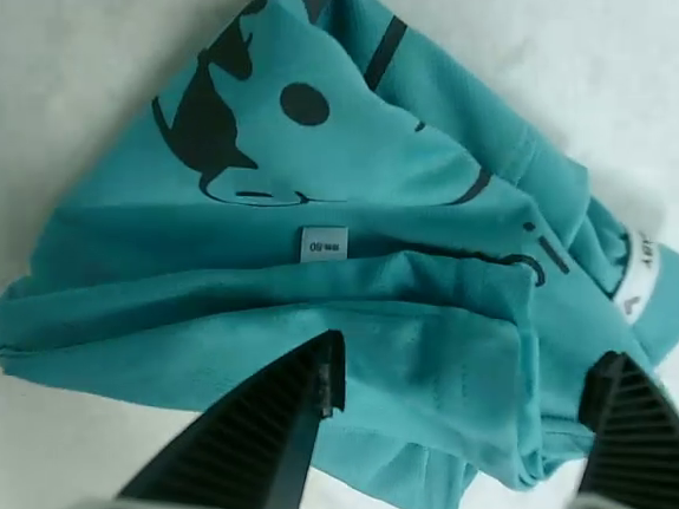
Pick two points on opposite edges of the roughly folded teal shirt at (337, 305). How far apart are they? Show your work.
Real size ≈ 15.7 cm
Edge pixels: (126, 130), (544, 477)
Size in pixels = sqrt((544 - 126)^2 + (477 - 130)^2) = 543 px
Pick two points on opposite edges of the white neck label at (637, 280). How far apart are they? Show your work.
Real size ≈ 2.4 cm
Edge pixels: (628, 321), (647, 236)
Size in pixels = sqrt((647 - 628)^2 + (321 - 236)^2) = 87 px
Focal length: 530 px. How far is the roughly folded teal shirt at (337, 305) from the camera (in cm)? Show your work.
Distance from the camera = focal length * real size / size in pixels = 530 * 15.7 / 543 = 15.3 cm
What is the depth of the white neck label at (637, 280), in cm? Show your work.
Distance from the camera = focal length * real size / size in pixels = 530 * 2.4 / 87 = 14.6 cm
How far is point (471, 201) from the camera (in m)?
0.14
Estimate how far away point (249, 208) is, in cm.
15.2
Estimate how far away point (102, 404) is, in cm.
19.8
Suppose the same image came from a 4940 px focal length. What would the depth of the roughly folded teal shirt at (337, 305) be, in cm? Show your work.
Distance from the camera = focal length * real size / size in pixels = 4940 * 15.7 / 543 = 142.8 cm
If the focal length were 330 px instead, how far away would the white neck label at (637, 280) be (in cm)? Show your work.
Distance from the camera = focal length * real size / size in pixels = 330 * 2.4 / 87 = 9.1 cm
